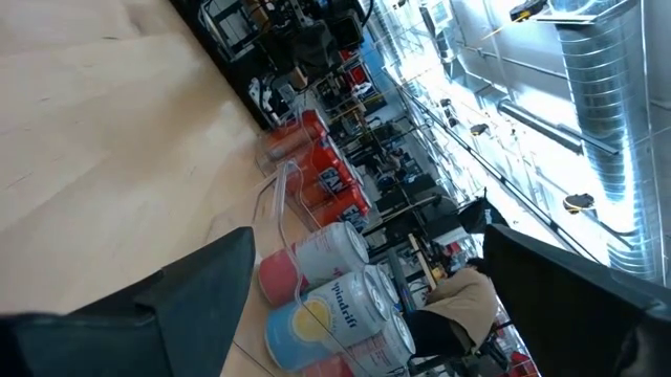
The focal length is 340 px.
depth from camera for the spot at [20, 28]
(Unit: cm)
Somewhere near 27.3 centimetres.

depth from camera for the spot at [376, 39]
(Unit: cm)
Somewhere near 433.9 centimetres.

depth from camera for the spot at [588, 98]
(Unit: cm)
Somewhere near 245.4 centimetres.

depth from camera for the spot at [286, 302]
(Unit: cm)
Somewhere near 38.2 centimetres.

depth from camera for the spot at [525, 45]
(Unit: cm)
Somewhere near 335.7 centimetres.

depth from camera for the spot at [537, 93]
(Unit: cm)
Somewhere near 358.0 centimetres.

